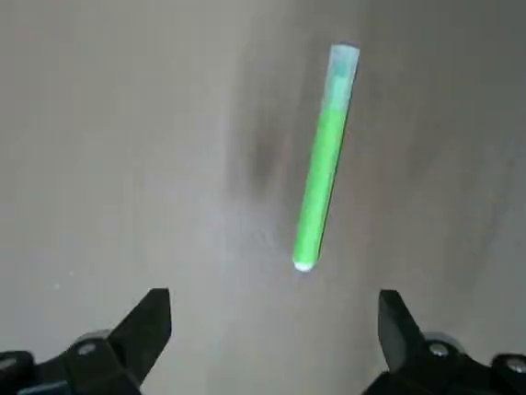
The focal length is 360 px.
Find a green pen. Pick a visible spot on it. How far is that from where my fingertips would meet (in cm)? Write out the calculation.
Where the fingertips would meet: at (277, 295), depth ≈ 15.6 cm
Green pen: at (344, 56), depth ≈ 19.1 cm
Ahead = object depth − fingertip depth = 19.1 − 15.6 = 3.5 cm
Right of the fingertips ≈ 3.4 cm
Down from the fingertips ≈ -11.6 cm
Straight-line distance = √(ahead² + right² + down²) = √(3.5² + 3.4² + (-11.6)²) = 12.6 cm
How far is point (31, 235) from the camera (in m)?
0.248
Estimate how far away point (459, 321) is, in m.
0.228
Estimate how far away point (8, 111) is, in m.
0.228
